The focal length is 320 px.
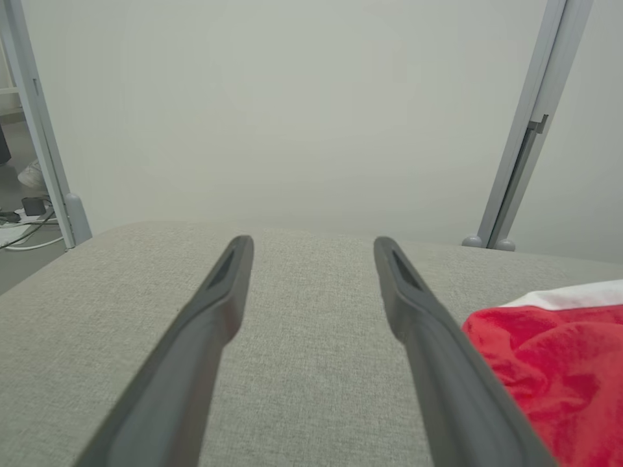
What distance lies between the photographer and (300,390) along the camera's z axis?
21.5 centimetres

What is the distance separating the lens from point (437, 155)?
0.618 metres

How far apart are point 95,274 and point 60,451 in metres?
0.190

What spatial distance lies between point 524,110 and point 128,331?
2.248 ft

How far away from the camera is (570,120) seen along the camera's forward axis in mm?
547

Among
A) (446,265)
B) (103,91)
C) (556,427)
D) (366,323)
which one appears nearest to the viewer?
(556,427)

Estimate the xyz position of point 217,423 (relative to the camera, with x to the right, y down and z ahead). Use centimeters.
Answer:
(-5.7, 11.6, 19.7)

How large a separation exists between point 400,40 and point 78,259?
23.02 inches

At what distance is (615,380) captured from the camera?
16.3 centimetres

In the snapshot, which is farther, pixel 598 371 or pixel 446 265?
pixel 446 265

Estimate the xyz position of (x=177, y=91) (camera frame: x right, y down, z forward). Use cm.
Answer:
(-27.3, -29.2, 64.8)

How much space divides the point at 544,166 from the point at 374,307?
1.782 feet

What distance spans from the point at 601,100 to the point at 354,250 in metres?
0.550

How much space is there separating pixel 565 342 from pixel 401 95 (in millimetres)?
511

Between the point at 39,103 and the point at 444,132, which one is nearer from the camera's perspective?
the point at 444,132

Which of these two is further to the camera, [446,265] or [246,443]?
[446,265]

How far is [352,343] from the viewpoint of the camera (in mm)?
247

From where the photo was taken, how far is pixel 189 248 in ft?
1.248

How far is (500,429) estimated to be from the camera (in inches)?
2.00

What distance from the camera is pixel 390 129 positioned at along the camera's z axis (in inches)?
24.04

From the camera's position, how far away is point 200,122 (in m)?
0.672

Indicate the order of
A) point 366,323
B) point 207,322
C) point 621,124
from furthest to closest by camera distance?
1. point 621,124
2. point 366,323
3. point 207,322

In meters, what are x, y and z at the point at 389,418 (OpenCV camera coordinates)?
(0.049, 0.115, 0.197)
